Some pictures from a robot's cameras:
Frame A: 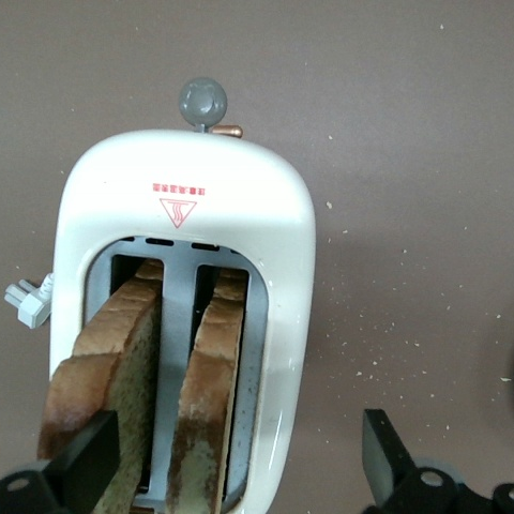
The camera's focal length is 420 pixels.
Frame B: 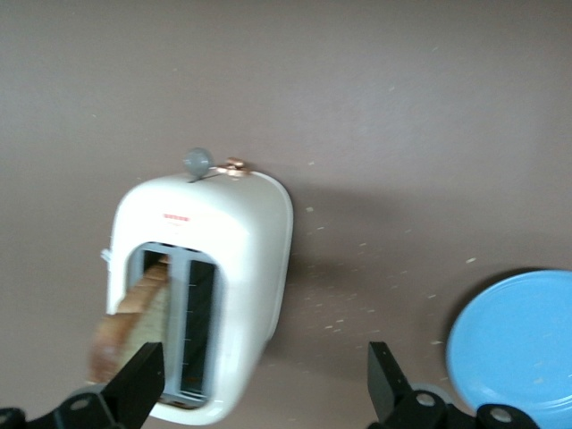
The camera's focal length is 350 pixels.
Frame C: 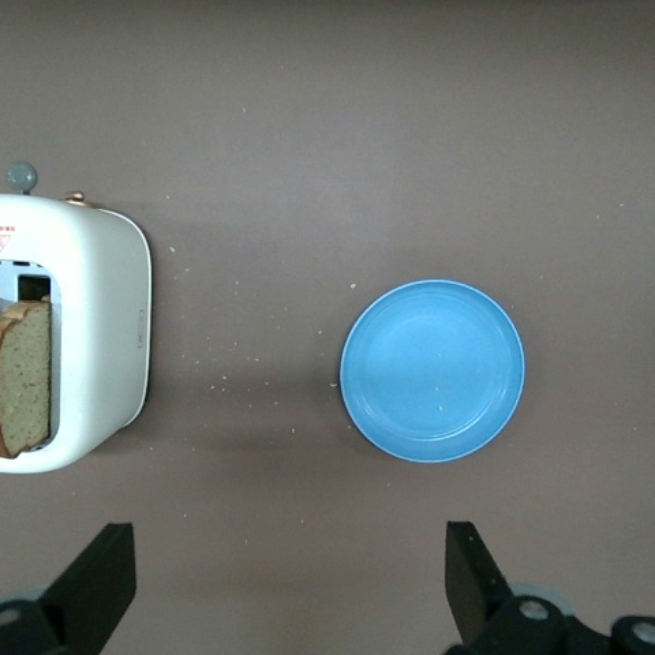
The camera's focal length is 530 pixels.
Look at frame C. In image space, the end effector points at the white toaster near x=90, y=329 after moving up.
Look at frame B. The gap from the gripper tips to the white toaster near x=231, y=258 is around 116 mm.
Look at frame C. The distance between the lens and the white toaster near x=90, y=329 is 416 mm.
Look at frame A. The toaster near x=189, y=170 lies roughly 108 mm from the fingertips.
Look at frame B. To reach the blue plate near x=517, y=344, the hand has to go right.
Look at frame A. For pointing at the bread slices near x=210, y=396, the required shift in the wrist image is up.
